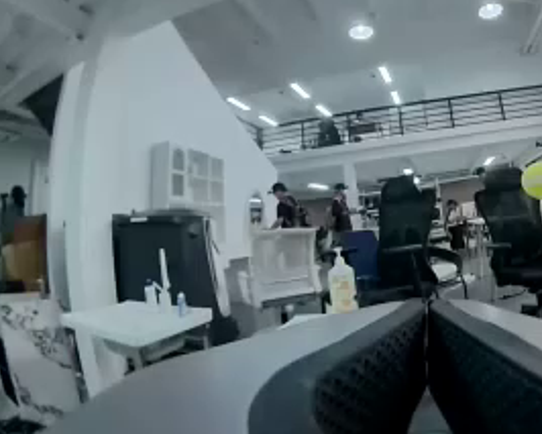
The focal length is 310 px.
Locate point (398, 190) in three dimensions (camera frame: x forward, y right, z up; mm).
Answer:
(1943, 827, 160)

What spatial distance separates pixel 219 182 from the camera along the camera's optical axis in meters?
4.482

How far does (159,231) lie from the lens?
228.4 centimetres

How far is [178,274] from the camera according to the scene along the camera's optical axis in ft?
7.419

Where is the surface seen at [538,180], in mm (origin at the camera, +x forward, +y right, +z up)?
(221, 256, 26)

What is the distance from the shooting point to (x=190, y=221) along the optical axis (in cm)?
236.7

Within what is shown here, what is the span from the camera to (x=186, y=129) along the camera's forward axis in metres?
4.164

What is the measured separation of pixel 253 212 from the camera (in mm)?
5290

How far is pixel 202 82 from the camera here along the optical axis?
4439 mm

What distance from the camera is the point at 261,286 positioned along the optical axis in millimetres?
2350

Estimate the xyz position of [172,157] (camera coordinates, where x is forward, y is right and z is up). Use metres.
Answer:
(3.724, -1.136, 0.626)

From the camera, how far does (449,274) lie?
78.97 inches
